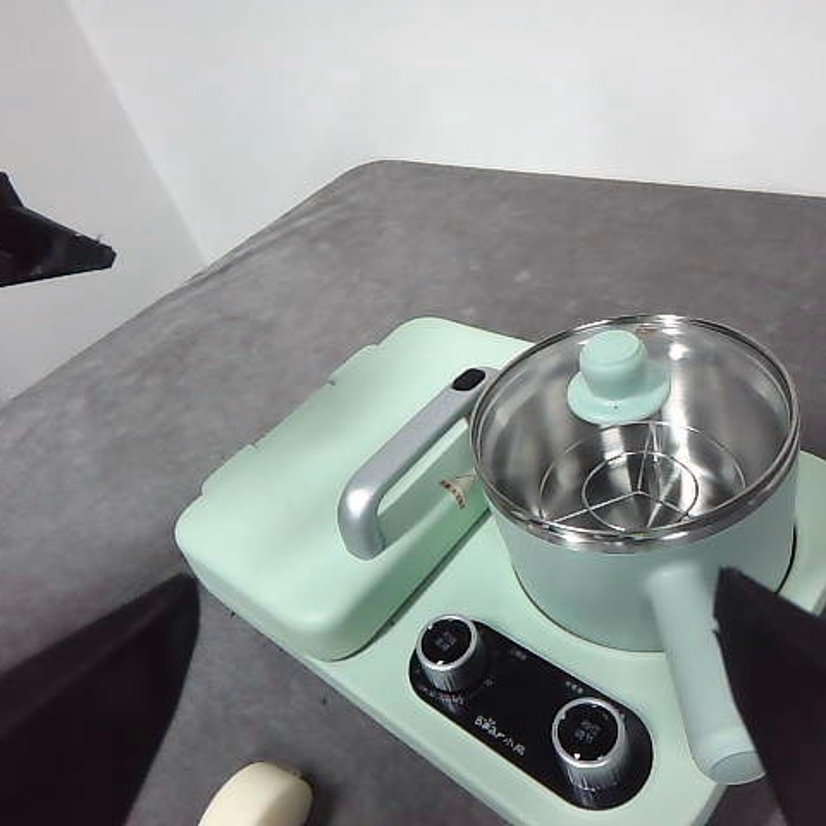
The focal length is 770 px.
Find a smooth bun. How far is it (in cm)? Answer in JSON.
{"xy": [262, 797], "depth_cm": 39.9}
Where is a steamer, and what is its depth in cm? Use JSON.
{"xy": [641, 467], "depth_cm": 39.8}
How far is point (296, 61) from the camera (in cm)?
109.0
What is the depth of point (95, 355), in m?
0.88
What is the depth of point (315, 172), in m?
1.24
